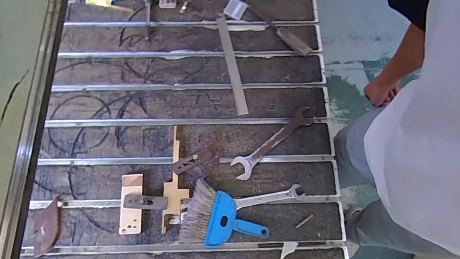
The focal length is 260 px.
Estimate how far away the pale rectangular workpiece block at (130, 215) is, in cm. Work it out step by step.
Edges: (132, 174), (130, 234)
True size parallel to the image plane ~ 13.9 cm
Size in pixels = sqrt((132 - 130)**2 + (234 - 174)**2) = 60 px
Distance = focal length * true size / size in pixels = 260 * 13.9 / 60 = 60.2 cm
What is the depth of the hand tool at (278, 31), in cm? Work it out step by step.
Edges: (248, 5), (309, 53)
True size parallel to the image plane ~ 22.0 cm
Size in pixels = sqrt((309 - 248)**2 + (53 - 5)**2) = 78 px
Distance = focal length * true size / size in pixels = 260 * 22.0 / 78 = 73.3 cm
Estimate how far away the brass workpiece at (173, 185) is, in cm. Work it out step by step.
Edges: (174, 126), (168, 224)
True size parallel to the image plane ~ 23.7 cm
Size in pixels = sqrt((174 - 168)**2 + (224 - 126)**2) = 98 px
Distance = focal length * true size / size in pixels = 260 * 23.7 / 98 = 62.9 cm
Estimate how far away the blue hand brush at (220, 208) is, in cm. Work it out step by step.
Edges: (179, 231), (269, 231)
True size parallel to the image plane ~ 20.4 cm
Size in pixels = 269 - 179 = 90 px
Distance = focal length * true size / size in pixels = 260 * 20.4 / 90 = 58.9 cm
